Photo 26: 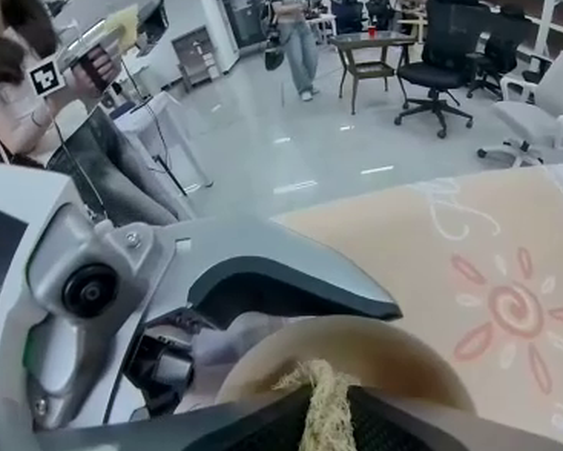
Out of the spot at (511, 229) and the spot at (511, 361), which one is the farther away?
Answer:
the spot at (511, 229)
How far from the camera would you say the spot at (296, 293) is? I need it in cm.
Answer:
10.7 centimeters
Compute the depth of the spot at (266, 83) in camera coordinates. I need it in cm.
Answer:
373.0 centimeters
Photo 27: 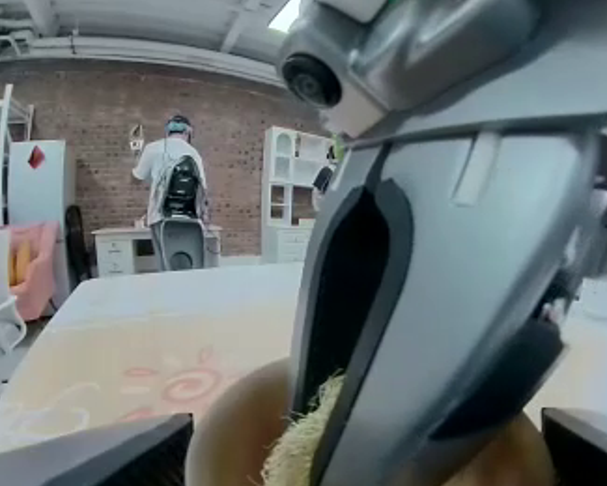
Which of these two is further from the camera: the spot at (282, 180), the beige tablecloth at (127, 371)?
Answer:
the spot at (282, 180)
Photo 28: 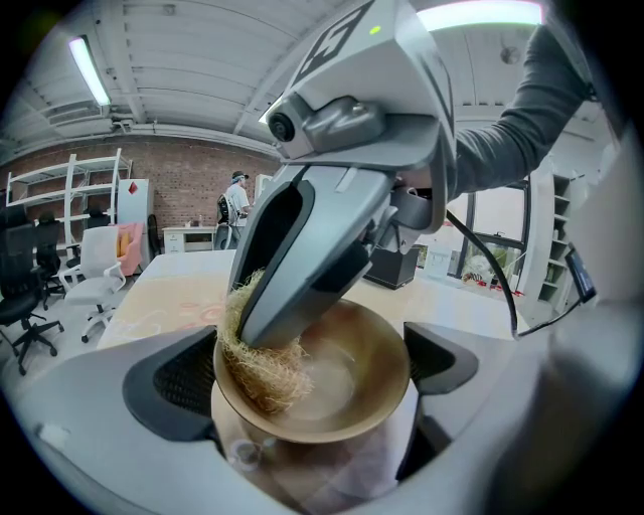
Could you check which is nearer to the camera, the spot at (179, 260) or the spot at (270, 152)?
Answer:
the spot at (179, 260)
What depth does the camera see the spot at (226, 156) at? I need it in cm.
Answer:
263.1 centimeters
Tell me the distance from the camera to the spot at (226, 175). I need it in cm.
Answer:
275.2 centimeters
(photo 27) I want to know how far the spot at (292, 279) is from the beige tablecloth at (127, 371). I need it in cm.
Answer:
32.8 centimeters
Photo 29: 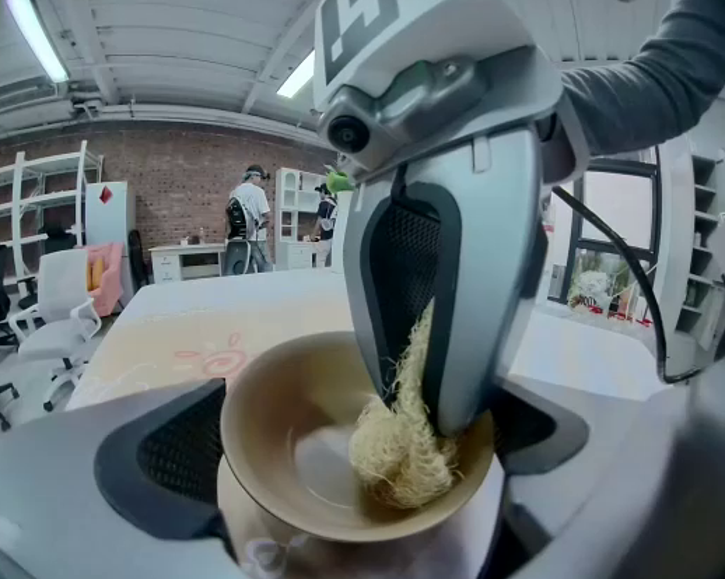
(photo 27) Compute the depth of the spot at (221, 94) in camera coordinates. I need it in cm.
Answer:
334.7 centimeters
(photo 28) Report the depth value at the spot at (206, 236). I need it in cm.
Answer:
258.1 centimeters
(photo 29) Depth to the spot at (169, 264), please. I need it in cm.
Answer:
199.2 centimeters
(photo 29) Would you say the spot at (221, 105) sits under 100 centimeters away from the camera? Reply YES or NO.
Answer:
NO
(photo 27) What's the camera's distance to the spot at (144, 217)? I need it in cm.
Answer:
308.7 centimeters
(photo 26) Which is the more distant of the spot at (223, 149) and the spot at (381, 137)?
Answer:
the spot at (223, 149)
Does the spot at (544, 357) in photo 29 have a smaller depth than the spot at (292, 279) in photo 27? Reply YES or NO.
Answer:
YES
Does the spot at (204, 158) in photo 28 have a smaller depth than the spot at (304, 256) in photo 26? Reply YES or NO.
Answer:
NO
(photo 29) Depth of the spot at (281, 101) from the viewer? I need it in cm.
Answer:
233.4 centimeters
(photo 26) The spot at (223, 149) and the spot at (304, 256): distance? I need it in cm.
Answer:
252.3 centimeters
